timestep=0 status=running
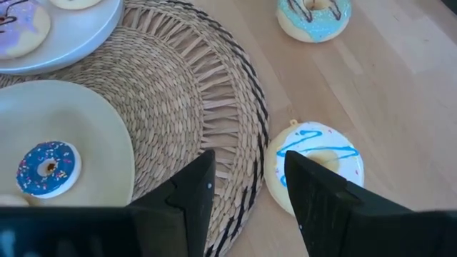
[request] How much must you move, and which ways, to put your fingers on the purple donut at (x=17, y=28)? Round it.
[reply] Left: 9 in; up: 3 in; forward: 7 in
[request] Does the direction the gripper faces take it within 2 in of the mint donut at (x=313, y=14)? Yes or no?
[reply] No
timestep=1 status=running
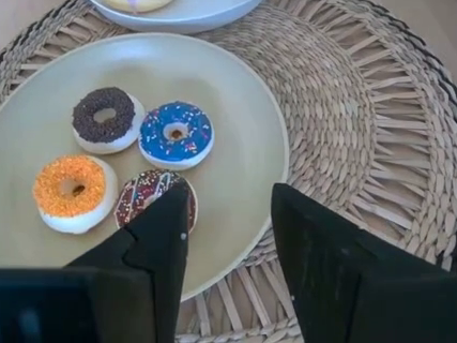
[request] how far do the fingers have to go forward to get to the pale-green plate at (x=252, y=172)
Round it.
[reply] Around 4 in
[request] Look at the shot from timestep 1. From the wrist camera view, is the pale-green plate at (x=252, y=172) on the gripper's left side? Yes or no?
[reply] No
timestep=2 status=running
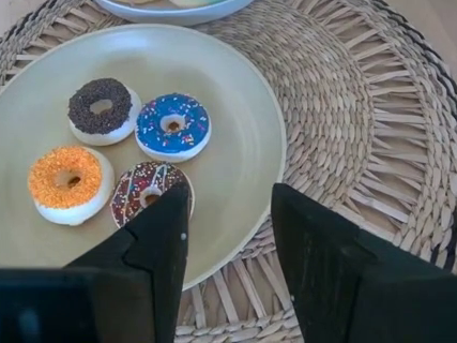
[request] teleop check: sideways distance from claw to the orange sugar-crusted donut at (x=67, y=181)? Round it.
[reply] Left: 4 in
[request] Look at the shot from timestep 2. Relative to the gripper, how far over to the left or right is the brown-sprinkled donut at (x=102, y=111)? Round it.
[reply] Left: 3 in
